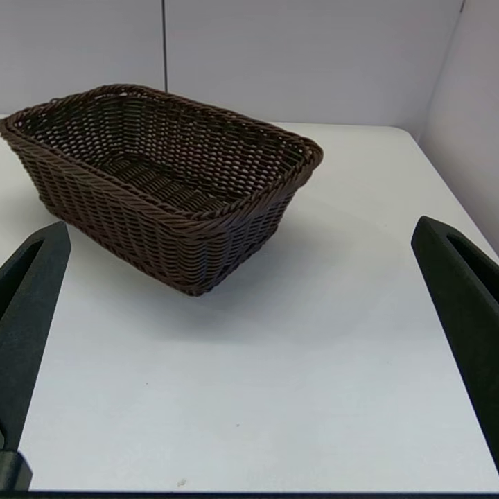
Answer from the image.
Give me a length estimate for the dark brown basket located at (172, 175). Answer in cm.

28.6

